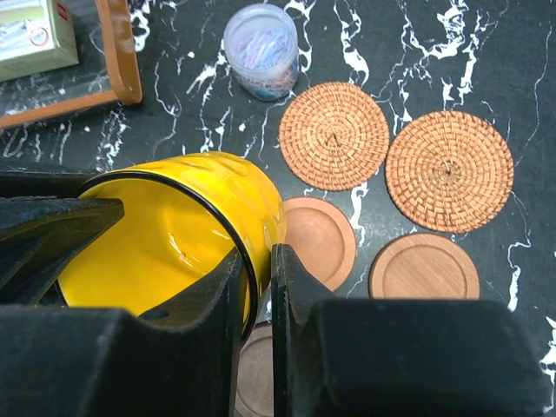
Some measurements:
Query: I wonder if the surface at (136, 301) is further away from the camera than the surface at (326, 89). Return a boolean.
Result: False
Query: Guess how far the little pot near (261, 50) is from the lens. In millimetres, please. Roughly is fine. Just the number.
Result: 276
Query: How far away does the surface at (372, 232) sit from the point where this was shot, in millimetres? Roughly is fine. Just the number.
Result: 301
